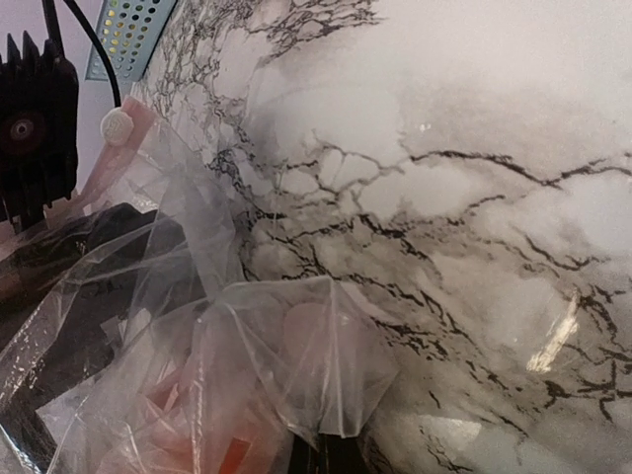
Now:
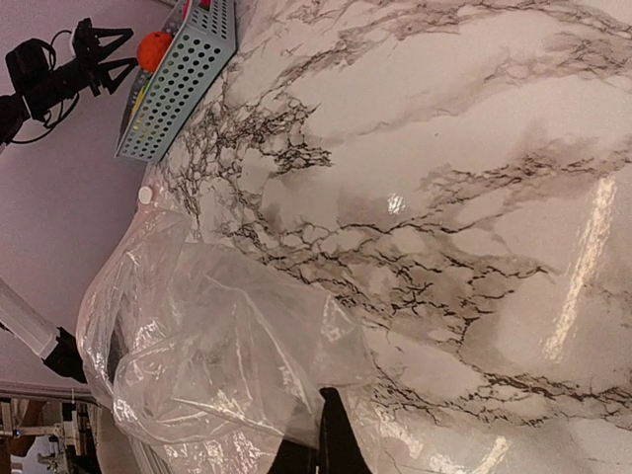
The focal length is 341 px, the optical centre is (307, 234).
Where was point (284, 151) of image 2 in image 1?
[284, 19]
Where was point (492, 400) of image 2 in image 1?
out of view
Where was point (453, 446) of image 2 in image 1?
out of view
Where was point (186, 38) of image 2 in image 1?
out of view
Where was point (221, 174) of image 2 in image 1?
[195, 77]
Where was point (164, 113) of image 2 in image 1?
[135, 16]
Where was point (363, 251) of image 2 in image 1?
[477, 225]
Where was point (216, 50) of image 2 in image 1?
out of view
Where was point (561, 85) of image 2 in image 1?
out of view
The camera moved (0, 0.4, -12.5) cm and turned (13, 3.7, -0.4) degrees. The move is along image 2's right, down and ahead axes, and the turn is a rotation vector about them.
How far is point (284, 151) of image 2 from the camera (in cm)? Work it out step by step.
In image 1: (284, 19)
Lens distortion: too large to triangulate
Depth by eye ≈ 27.2 cm
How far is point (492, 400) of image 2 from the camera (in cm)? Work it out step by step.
In image 1: out of view, so can't triangulate
Depth by eye ≈ 12.2 cm
